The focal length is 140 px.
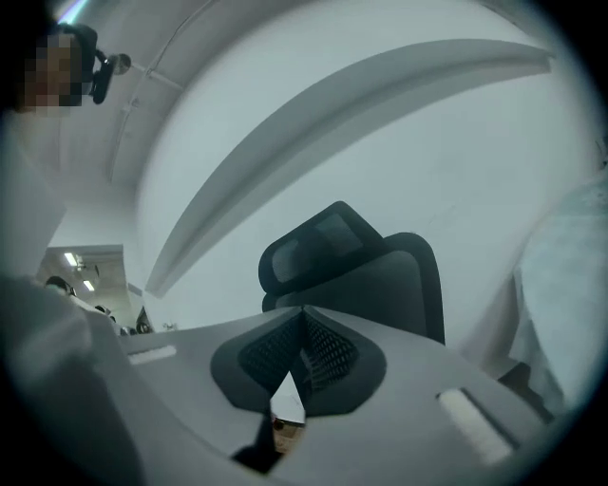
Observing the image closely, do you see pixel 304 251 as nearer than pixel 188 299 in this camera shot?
Yes

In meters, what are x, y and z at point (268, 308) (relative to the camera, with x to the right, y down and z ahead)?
(-0.130, 0.246, 0.480)

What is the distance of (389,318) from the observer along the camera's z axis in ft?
1.02

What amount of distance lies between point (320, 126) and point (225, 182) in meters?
0.45

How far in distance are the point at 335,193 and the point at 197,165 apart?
1.912 ft

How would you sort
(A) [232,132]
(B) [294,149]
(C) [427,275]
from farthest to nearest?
(B) [294,149], (A) [232,132], (C) [427,275]

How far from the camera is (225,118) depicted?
392mm

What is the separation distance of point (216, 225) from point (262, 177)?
0.36 meters

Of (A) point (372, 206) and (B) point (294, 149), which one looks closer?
(A) point (372, 206)

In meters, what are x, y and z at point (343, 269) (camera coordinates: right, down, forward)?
(0.106, 0.080, 0.379)

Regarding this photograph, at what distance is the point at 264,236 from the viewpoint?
560 millimetres

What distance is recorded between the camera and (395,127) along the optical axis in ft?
1.21

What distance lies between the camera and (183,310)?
912 mm

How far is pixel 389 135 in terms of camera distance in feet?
1.24

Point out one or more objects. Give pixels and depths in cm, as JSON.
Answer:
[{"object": "chair", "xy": [380, 274], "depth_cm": 33.4}]

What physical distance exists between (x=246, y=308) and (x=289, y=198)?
1.754 feet

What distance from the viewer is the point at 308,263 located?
422 millimetres

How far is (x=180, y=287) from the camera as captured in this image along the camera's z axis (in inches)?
35.35
